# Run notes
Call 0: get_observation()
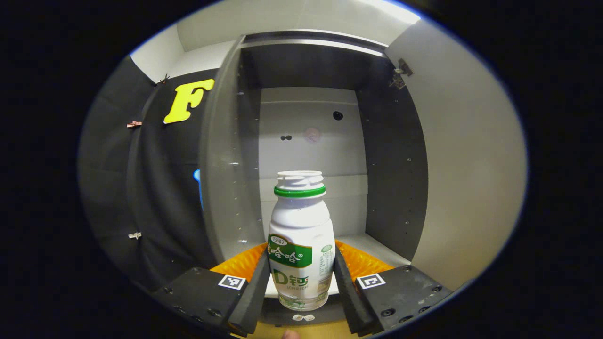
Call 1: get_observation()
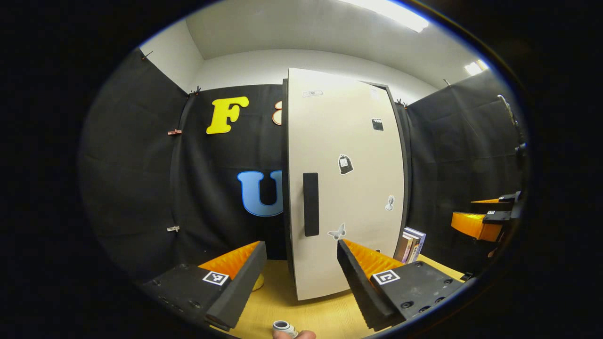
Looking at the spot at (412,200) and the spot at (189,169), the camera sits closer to the spot at (189,169).
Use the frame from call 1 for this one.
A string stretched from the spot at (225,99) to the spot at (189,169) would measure 62 cm.
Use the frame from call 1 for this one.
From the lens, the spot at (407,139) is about 101 cm away.
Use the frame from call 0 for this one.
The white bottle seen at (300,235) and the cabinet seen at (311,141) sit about 32 cm from each other.
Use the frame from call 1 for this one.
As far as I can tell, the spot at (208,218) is 80 cm from the camera.
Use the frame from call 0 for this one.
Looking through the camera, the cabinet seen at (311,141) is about 38 cm away.
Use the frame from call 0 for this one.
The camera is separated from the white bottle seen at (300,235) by 9 cm.
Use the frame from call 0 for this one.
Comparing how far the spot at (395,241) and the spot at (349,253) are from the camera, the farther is the spot at (395,241).
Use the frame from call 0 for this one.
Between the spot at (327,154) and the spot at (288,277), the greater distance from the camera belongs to the spot at (327,154).
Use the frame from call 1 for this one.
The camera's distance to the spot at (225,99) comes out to 88 cm.
